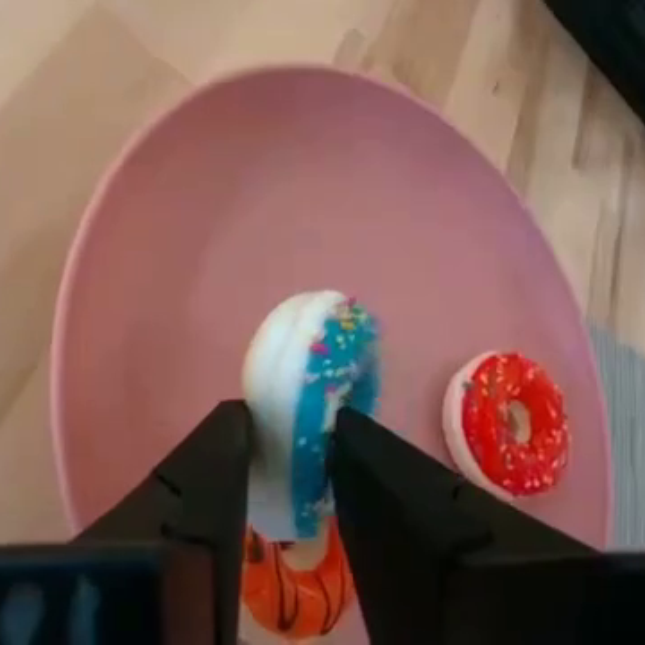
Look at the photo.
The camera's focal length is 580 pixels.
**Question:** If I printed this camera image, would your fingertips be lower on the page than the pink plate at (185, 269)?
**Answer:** Yes.

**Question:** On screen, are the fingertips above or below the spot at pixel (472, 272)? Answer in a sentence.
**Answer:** The fingertips appear below the spot at pixel (472, 272) in the frame.

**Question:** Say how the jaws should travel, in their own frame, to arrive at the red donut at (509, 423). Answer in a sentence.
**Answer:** Measured from the fingertips in gripper coordinates, the red donut at (509, 423) lies 7.8 centimeters right, 4.0 centimeters down and 7.4 centimeters forward.

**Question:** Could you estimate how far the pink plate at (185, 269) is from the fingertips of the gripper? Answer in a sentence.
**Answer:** The pink plate at (185, 269) sits 6.3 centimeters from the gripper's fingertips.

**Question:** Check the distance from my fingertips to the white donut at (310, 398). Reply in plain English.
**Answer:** Distance from the fingertips to the white donut at (310, 398): 1.2 centimeters.

